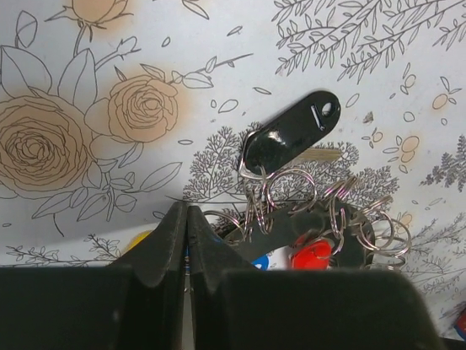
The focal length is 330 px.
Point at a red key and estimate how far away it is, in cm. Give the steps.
Location: (313, 257)
Edges: (292, 255), (329, 255)
Size in the image = 329 - 292 = 37 px
Actual size ≈ 2.2 cm
Distance from the camera = focal length × actual size / size in the image = 330 × 2.2 / 37 = 19.6 cm
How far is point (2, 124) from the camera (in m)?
0.11
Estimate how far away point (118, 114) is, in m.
0.12
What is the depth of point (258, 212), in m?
0.16
